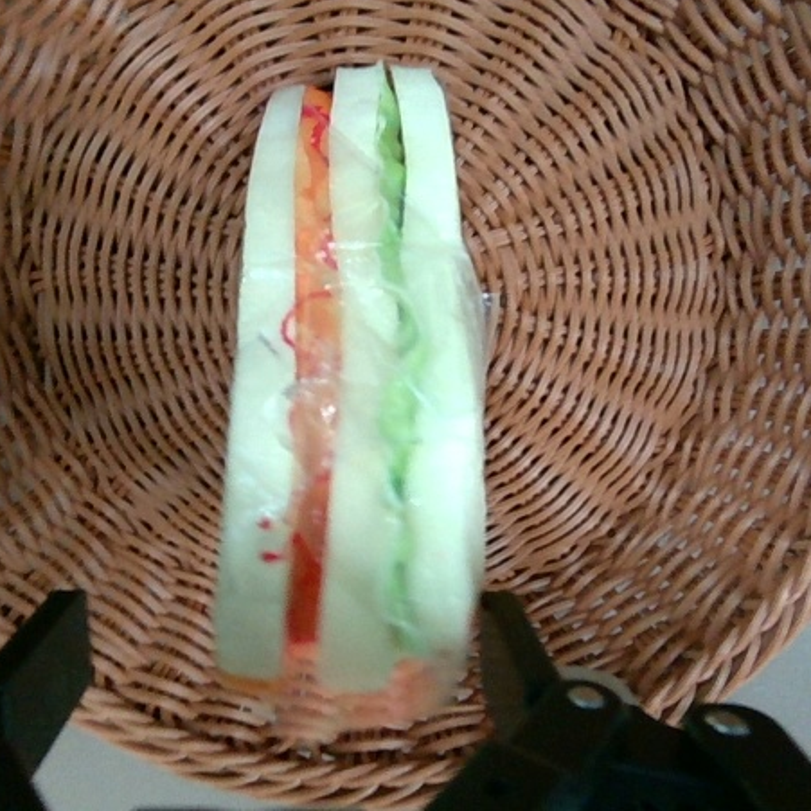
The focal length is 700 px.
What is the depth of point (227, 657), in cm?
15.7
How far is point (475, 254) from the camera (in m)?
0.21
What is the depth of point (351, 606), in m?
0.15
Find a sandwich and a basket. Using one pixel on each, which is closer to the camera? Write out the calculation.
Sandwich: pixel (351, 396), depth ≈ 15.4 cm
Basket: pixel (637, 308), depth ≈ 21.7 cm
Comparison: 15.4 < 21.7
Closer: sandwich
